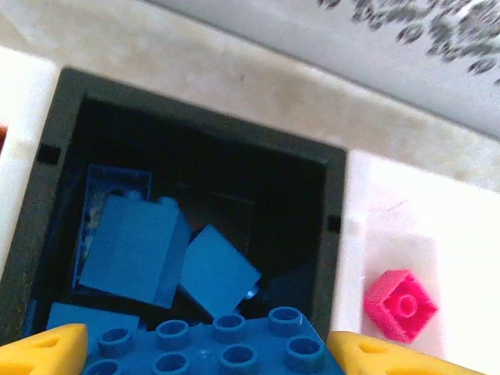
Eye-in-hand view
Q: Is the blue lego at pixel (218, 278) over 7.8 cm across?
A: no
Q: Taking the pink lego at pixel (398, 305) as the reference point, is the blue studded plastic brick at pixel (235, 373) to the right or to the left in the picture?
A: left
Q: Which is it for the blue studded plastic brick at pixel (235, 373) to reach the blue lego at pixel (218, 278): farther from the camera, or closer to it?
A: farther
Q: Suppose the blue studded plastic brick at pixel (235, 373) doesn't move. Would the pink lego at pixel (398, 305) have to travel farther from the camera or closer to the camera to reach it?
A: closer
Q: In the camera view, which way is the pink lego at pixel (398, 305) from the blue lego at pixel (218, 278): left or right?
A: right
